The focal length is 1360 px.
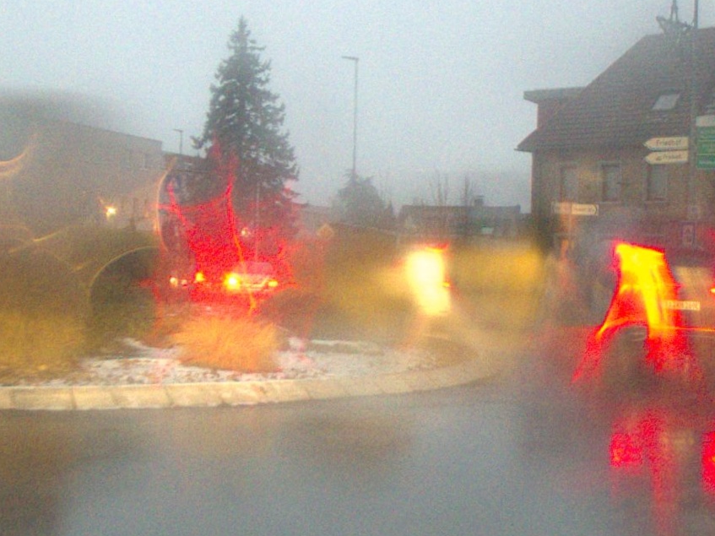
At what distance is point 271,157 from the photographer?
79178 mm

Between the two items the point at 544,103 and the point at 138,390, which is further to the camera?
the point at 544,103

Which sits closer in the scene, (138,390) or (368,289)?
(138,390)

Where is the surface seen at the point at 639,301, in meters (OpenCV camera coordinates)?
(3.63, 0.41, 17.76)

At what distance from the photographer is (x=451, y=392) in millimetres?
14364

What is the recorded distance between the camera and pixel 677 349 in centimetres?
1768

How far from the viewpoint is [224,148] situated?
252ft

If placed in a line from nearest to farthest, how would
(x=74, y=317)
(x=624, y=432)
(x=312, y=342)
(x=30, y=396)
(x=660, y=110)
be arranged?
1. (x=30, y=396)
2. (x=74, y=317)
3. (x=312, y=342)
4. (x=624, y=432)
5. (x=660, y=110)

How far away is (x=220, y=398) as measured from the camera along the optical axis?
12056mm

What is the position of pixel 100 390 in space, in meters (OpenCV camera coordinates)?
(-2.18, 0.99, 11.49)

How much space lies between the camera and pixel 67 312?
12451 mm

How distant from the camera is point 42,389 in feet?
37.3

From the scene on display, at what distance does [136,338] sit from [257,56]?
215 ft

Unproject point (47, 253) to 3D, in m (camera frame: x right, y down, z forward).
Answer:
(-2.82, -0.13, 12.32)

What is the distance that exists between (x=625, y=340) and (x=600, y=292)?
2.30ft

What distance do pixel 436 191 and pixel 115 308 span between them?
1428 inches

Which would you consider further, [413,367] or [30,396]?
[413,367]

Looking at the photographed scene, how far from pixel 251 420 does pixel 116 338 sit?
2.01m

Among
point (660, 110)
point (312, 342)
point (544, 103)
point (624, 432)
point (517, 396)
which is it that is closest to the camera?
point (517, 396)

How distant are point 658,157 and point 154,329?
1715 cm

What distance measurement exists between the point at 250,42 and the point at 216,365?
6725cm

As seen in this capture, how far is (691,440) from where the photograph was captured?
1782 centimetres

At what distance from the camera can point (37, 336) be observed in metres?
12.3
